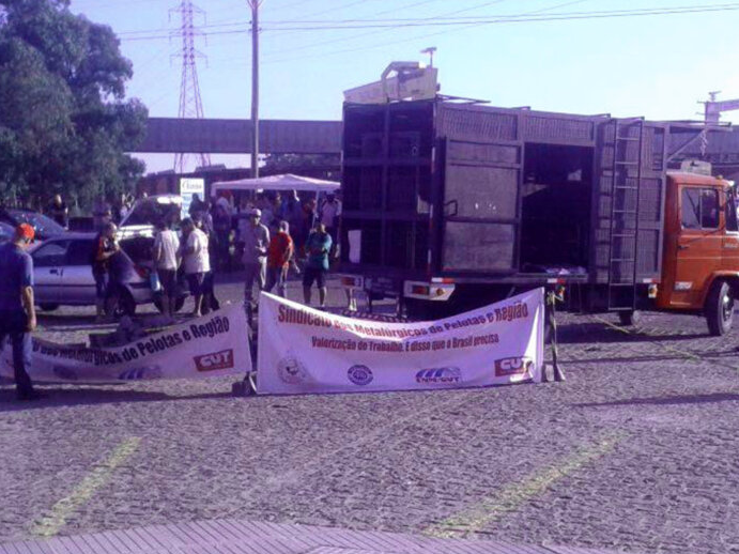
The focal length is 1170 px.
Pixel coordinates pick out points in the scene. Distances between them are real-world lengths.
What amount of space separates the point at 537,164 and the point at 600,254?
1.69 m

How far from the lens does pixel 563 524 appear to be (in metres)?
7.75

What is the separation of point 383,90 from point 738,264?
6.44 metres

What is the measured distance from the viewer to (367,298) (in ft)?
55.9

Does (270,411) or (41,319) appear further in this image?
(41,319)

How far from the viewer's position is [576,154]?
55.7 ft

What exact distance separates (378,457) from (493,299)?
21.6 ft

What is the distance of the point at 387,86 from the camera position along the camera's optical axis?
1666 centimetres

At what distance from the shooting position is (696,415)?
37.9 feet

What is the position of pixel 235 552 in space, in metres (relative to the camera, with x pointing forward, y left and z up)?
(7.11, 0.81, -1.67)

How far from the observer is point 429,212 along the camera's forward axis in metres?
15.2

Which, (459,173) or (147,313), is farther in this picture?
(147,313)

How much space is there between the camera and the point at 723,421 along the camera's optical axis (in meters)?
11.2

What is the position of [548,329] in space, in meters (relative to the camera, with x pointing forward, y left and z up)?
(17.87, -2.72, -0.81)

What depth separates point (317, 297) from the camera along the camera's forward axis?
78.5 feet

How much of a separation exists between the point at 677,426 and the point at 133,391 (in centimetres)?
589

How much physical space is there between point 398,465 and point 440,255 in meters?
5.97

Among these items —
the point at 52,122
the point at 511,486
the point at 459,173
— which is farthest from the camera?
the point at 52,122

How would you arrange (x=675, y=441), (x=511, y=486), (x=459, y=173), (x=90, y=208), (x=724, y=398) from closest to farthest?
(x=511, y=486) < (x=675, y=441) < (x=724, y=398) < (x=459, y=173) < (x=90, y=208)

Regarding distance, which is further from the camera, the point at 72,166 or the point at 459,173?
the point at 72,166

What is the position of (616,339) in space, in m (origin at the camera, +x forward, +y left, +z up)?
(18.28, -3.85, -0.98)

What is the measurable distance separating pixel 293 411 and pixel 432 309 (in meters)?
4.35

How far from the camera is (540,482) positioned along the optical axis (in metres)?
8.83
